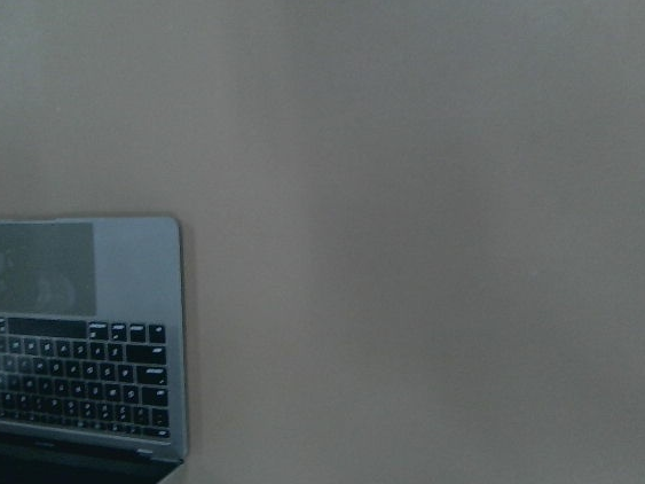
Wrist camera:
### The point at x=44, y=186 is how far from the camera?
18.6 in.

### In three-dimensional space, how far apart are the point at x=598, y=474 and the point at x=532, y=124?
9.4 in.

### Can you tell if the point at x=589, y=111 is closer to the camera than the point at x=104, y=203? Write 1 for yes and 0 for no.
1

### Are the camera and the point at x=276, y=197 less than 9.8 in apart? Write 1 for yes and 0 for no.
0

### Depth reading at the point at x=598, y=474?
13.9 in.

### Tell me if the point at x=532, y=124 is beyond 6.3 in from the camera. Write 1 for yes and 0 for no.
1

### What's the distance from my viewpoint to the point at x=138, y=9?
17.4 in.

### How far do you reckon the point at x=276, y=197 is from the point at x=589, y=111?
8.8 in.

